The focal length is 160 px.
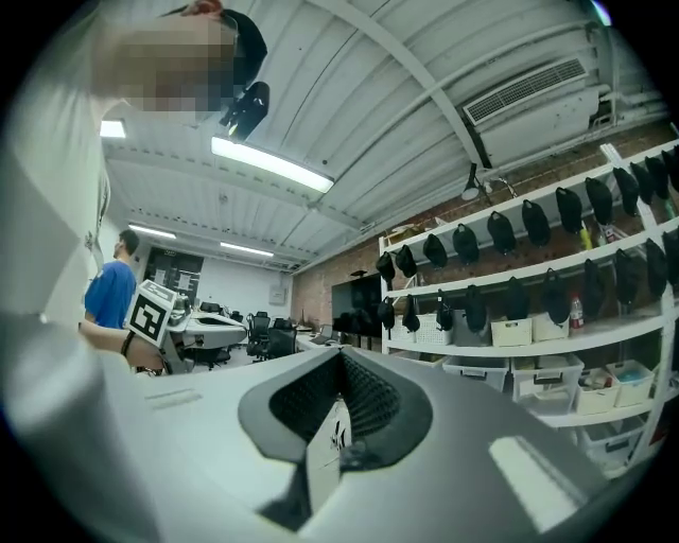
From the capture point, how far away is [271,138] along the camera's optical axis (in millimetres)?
1283

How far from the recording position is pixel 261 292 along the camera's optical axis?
16.875 feet

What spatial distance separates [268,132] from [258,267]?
15.744ft

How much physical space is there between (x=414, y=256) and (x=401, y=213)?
74.3cm

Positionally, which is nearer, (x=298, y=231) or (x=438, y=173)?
(x=438, y=173)

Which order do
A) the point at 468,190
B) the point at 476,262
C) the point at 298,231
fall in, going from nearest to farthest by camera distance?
the point at 468,190, the point at 476,262, the point at 298,231

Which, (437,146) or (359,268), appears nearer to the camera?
(437,146)

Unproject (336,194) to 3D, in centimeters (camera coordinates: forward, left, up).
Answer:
(221.5, 8.2, 109.7)

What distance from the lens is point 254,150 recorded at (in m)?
1.053

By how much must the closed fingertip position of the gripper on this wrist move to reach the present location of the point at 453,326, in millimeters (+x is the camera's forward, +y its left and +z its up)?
(782, -727, -314)

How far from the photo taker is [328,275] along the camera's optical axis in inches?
145.24

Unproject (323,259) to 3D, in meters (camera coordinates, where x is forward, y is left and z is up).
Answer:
(3.870, 0.473, 0.251)

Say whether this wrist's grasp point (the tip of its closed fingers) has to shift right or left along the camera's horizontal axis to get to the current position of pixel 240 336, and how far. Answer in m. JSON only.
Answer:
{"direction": "left", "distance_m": 0.157}

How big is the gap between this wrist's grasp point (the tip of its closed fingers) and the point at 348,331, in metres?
2.116

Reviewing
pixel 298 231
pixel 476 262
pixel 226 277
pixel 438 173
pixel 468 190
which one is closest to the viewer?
pixel 468 190

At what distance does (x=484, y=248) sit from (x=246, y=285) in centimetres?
589.7

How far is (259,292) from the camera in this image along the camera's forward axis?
5110 millimetres

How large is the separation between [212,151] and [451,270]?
254.3cm

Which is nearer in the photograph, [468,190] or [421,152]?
[468,190]

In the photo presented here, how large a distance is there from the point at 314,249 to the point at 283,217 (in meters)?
1.636

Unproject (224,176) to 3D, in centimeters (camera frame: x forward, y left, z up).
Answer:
(160.3, 150.6, 118.9)

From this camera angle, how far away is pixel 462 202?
146.9 cm

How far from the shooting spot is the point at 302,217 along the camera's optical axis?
2.819 metres

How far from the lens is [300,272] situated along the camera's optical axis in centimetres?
513.7

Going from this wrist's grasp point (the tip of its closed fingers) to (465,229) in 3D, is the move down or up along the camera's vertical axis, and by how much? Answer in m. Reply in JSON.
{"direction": "up", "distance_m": 0.307}

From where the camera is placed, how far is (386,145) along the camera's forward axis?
140.4 cm

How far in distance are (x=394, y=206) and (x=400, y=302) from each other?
154.4 centimetres
